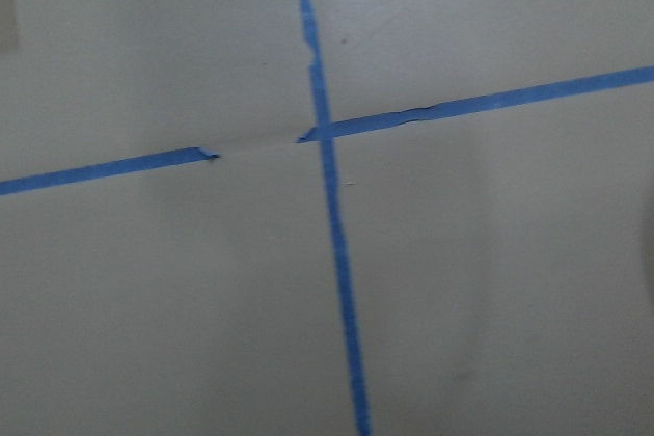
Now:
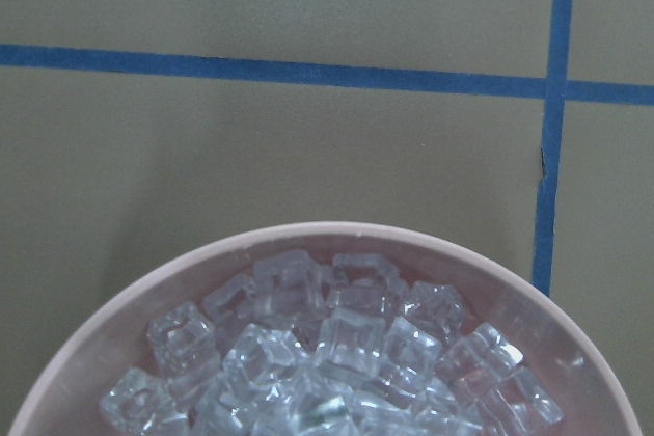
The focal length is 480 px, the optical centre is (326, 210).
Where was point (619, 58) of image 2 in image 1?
out of view
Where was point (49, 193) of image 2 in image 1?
[588, 184]
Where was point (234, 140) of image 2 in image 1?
out of view
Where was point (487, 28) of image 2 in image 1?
out of view
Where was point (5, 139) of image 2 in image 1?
[548, 151]
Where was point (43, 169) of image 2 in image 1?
[580, 167]
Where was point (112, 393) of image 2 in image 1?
out of view
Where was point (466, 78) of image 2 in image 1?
out of view
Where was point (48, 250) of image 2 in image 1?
[596, 226]
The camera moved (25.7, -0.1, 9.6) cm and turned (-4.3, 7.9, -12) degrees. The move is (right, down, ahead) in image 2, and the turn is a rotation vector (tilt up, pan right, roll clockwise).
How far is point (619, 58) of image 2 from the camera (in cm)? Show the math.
Same point in image 1: out of view, so can't triangulate
Depth ≈ 23.7 cm
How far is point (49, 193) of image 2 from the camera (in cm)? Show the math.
Same point in image 1: (588, 184)
Lens distortion: small
With the camera's turn undone = (588, 184) rotated by (4.3, -7.9, 12) degrees = (512, 196)
Parallax in x = 512 − 49 = 463 px
Pixels from centre = 512 − 326 = 186 px
Depth = (focal length × move right − pixels from centre × move ahead) / parallax = (480 × 25.7 − 186 × 9.6) / 463 = (12336 − 1785.6) / 463 = 10550.4 / 463 = 22.8 cm
